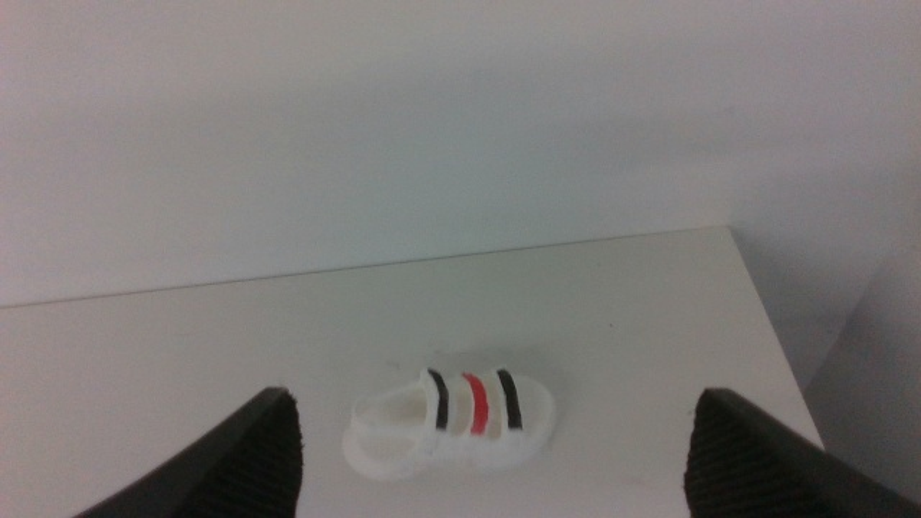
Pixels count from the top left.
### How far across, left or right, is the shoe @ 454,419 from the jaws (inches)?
left by 0.4

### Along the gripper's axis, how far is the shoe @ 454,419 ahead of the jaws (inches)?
9.2

